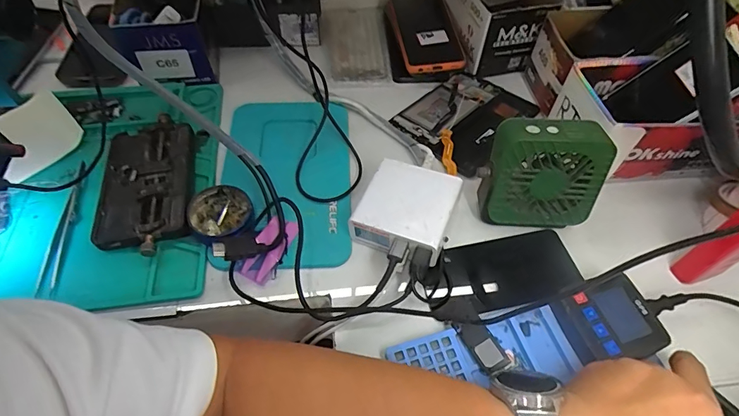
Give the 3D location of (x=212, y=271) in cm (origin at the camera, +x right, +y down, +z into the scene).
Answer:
(-15.2, 6.1, 41.0)

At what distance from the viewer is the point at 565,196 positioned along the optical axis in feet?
1.301

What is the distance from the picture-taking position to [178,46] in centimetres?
51.6

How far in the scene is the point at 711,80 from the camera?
0.898 feet

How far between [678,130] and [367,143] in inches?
12.44

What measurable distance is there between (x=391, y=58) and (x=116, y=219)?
1.287ft

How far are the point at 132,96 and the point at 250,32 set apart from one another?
0.189 meters

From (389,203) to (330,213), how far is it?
2.80 inches

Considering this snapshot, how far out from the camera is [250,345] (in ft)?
1.032

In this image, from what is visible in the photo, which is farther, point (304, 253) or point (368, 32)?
point (368, 32)

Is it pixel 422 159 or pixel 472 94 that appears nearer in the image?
pixel 422 159

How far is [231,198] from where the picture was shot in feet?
1.427

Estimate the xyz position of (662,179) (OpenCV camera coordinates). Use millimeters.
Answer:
(332, -32, 480)

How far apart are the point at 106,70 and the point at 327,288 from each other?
16.80 inches

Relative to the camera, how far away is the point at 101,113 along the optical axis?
53.9 cm

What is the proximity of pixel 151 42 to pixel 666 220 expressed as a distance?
0.624m

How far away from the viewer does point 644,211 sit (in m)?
0.467

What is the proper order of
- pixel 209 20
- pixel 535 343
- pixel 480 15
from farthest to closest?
pixel 209 20 → pixel 480 15 → pixel 535 343

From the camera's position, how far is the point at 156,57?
524 millimetres

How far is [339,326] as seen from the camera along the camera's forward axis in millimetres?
376

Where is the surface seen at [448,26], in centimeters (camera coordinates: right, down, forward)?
(10.8, -24.6, 57.5)

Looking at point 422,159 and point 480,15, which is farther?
point 480,15

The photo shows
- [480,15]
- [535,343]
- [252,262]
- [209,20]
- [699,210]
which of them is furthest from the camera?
[209,20]
